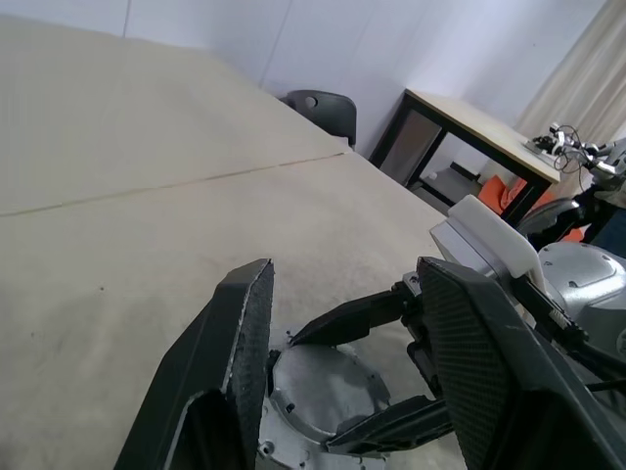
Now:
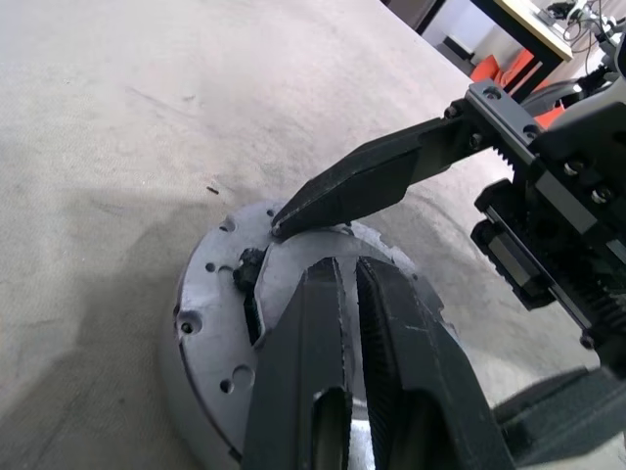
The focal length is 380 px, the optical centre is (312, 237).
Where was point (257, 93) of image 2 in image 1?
[275, 249]
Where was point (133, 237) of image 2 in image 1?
hidden
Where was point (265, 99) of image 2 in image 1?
[281, 253]
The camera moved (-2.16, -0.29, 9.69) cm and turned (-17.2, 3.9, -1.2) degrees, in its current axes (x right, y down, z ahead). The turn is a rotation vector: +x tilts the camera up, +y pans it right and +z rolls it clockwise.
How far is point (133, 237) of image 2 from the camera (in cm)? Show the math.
Match in image 1: hidden, so can't triangulate
Depth by eye ≈ 14.0 cm
